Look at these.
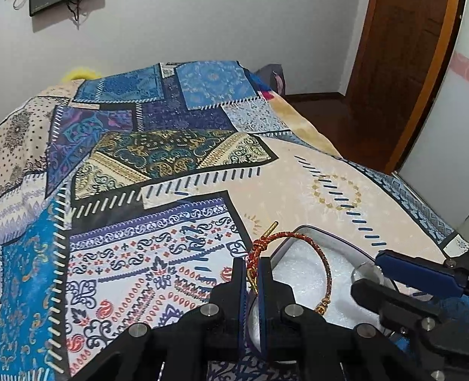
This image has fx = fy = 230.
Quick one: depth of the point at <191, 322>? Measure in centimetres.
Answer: 6.8 cm
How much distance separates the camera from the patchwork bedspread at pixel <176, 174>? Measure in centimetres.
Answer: 24.1 cm
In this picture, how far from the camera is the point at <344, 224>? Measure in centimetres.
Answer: 19.5 cm
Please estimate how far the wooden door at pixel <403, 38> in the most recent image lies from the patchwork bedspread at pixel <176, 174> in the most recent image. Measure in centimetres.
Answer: 186.8 cm
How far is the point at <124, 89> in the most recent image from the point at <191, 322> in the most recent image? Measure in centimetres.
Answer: 67.5 cm
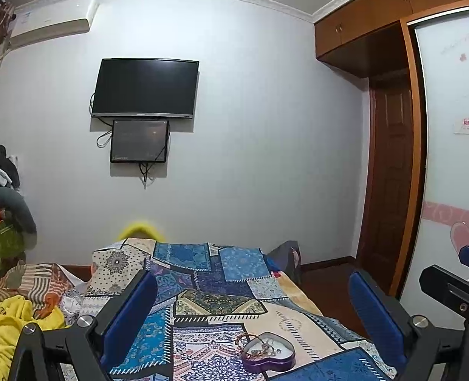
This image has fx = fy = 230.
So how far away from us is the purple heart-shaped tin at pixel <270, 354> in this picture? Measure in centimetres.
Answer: 36.0 cm
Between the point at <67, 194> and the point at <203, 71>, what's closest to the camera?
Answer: The point at <67, 194>
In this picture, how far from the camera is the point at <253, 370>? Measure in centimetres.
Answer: 32.7 cm
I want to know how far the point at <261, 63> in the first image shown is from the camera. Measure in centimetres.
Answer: 142.5 cm
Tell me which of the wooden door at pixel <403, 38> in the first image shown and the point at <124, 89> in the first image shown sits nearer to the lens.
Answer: The point at <124, 89> in the first image shown
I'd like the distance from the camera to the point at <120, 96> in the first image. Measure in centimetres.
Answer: 54.5 cm
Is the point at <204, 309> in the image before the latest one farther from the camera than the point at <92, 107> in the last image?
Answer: No
